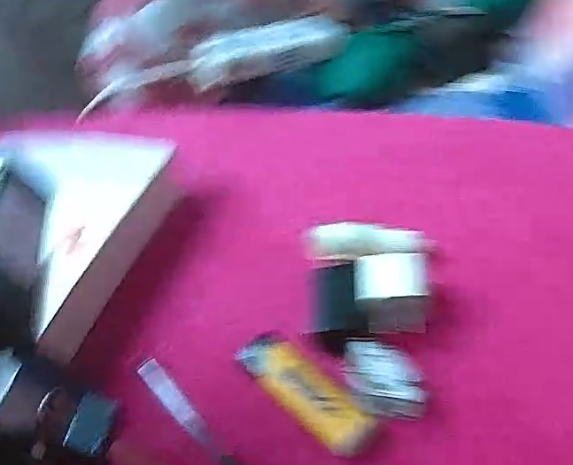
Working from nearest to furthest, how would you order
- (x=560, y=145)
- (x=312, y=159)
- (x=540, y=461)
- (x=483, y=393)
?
(x=540, y=461) < (x=483, y=393) < (x=560, y=145) < (x=312, y=159)

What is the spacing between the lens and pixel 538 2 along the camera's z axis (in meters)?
0.530

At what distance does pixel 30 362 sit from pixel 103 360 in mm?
49

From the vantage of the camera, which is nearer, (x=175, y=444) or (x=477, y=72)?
(x=175, y=444)

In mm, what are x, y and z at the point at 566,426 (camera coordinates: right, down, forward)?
(122, 82, 205)

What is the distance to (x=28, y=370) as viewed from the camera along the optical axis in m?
0.273

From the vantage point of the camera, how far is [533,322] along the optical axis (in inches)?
9.72

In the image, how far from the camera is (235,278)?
324mm

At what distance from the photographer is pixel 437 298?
0.897 ft

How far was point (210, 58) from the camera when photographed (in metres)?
0.473

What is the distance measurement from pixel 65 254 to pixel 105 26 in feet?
0.894

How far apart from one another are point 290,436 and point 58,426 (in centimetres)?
13.2

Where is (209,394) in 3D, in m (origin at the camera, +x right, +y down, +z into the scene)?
(-0.041, 0.082, 0.271)

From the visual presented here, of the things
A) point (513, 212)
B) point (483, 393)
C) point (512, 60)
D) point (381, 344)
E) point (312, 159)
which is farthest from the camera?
point (512, 60)

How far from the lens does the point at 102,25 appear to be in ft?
1.746

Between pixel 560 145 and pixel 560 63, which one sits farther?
pixel 560 63

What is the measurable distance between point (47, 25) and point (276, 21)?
0.880ft

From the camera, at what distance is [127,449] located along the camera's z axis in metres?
0.260

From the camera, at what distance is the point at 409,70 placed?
0.483 meters

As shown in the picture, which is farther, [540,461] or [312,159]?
[312,159]

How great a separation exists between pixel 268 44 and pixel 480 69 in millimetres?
203

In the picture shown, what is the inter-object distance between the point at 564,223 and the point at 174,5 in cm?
43.1

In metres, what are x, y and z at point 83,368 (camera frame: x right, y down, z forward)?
(-0.125, 0.077, 0.308)
